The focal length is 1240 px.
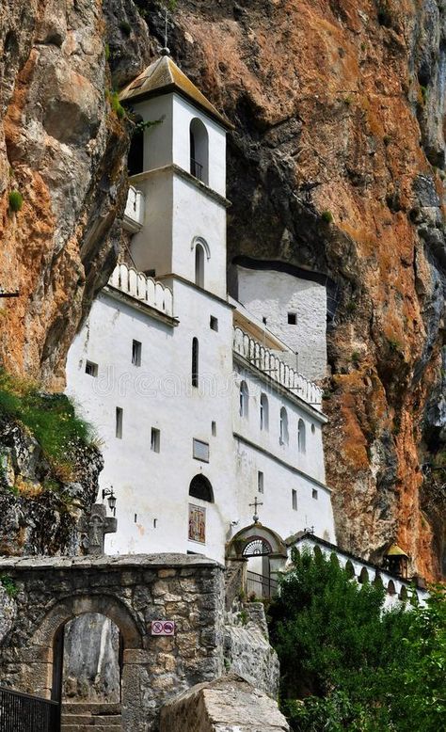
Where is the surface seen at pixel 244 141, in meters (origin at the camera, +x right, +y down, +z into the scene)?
(0.72, -7.63, 42.16)

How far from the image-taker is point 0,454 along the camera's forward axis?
18062 mm

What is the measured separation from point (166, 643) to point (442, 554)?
1655 inches

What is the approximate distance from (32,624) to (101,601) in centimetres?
78

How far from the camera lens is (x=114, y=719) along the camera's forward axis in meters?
14.4

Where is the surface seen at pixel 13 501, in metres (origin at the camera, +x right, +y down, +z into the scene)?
(-2.95, 1.90, 17.47)

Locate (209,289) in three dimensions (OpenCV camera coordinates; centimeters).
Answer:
(-41, -233, 3759)

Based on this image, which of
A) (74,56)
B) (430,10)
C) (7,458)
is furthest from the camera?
(430,10)

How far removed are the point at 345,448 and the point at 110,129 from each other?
1907 centimetres

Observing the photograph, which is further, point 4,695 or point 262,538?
point 262,538

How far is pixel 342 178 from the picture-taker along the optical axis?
45562mm

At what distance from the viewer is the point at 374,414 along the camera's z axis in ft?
147

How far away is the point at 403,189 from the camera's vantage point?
49375 mm

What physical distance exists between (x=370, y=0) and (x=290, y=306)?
1423 cm

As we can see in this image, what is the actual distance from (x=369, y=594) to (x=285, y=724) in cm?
2155

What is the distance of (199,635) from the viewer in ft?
43.4

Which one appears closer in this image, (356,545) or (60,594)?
(60,594)

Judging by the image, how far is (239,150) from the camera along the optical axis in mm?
42031

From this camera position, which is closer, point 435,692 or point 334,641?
point 435,692

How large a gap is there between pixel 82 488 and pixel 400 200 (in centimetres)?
3136

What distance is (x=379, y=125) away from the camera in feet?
158

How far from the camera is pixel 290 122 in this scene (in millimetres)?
43438

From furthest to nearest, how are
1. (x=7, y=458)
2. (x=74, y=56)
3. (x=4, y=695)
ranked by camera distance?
(x=74, y=56), (x=7, y=458), (x=4, y=695)
